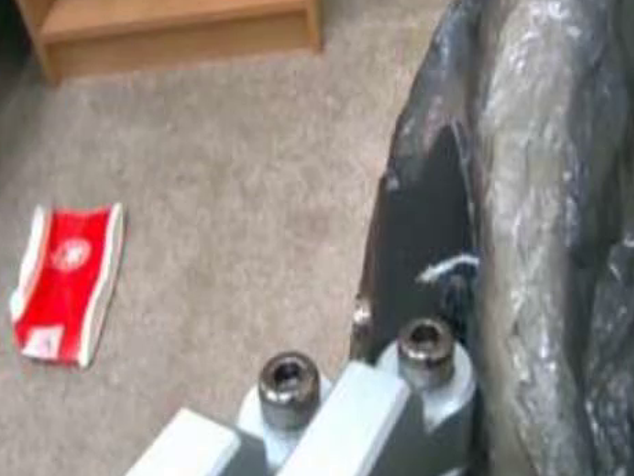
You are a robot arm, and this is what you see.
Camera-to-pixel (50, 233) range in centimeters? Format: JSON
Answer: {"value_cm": 80}
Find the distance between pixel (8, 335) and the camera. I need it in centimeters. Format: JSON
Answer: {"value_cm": 75}
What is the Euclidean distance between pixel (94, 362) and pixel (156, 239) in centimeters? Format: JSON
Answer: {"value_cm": 13}
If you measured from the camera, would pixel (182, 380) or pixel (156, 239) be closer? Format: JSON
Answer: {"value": "pixel (182, 380)"}
